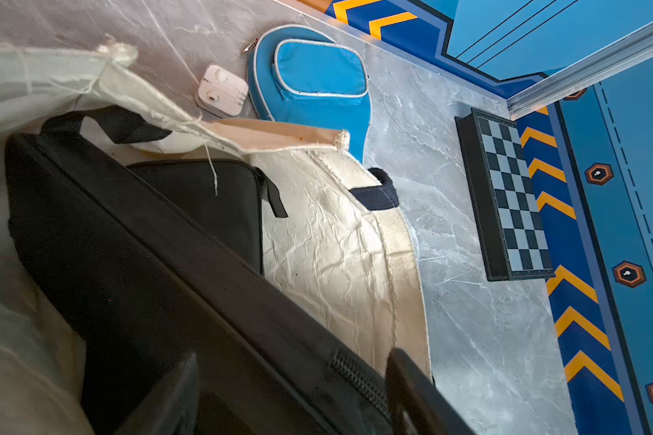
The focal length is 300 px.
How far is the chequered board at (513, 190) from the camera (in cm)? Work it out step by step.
True span: about 30.1 cm
Opposite edges: (497, 118), (532, 271)
Apparent span = sqrt((532 - 497)^2 + (271 - 118)^2) = 157 px
Distance from the camera = focal length * true span / apparent span = 300 * 30.1 / 157 = 57.5 cm
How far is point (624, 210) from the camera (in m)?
0.610
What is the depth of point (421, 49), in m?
0.651
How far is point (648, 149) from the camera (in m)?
0.592
